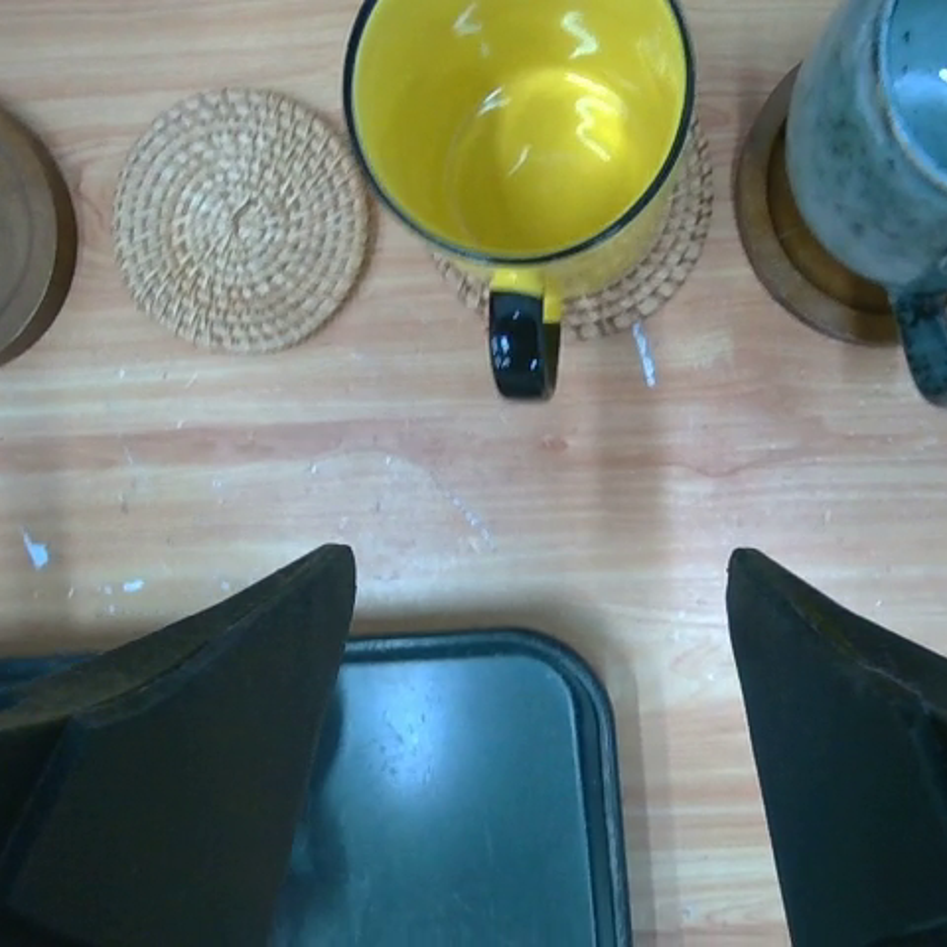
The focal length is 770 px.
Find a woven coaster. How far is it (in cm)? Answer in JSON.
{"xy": [241, 225], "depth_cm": 28.3}
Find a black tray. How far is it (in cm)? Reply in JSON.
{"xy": [460, 827], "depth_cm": 29.7}
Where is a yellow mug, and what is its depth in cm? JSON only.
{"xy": [521, 127], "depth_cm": 27.0}
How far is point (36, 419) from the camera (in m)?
0.300
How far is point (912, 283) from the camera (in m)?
0.227
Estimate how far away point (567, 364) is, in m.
0.284
